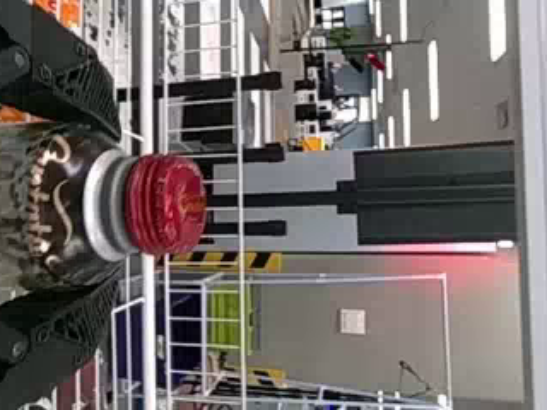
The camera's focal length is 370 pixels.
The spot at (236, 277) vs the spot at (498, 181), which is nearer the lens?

The spot at (498, 181).

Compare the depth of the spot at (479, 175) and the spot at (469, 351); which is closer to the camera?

The spot at (479, 175).

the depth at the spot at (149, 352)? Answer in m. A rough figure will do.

0.4 m.

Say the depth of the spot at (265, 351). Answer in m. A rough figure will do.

2.0 m.

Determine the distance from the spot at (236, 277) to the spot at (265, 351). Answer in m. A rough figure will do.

0.4 m.

